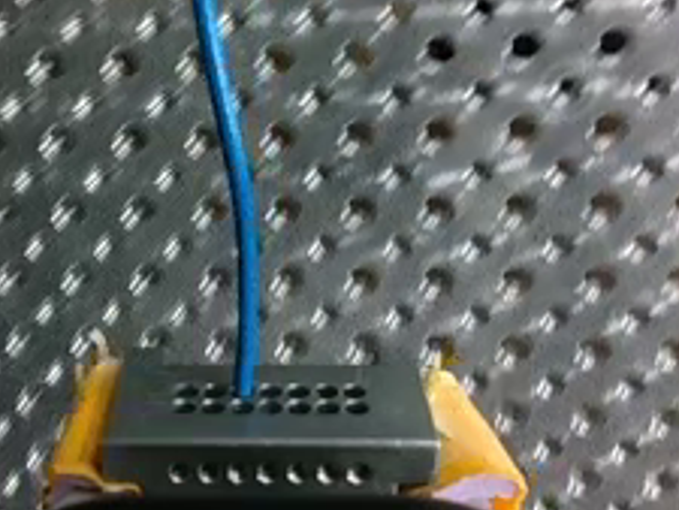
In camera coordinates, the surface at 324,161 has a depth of 236 millimetres.
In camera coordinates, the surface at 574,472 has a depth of 263 millimetres.
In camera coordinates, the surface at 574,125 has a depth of 228 millimetres.
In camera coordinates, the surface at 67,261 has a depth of 250 millimetres.
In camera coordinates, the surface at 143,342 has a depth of 258 millimetres.
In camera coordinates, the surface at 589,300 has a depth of 244 millimetres.
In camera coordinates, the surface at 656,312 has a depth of 244 millimetres.
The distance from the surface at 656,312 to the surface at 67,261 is 159 millimetres.
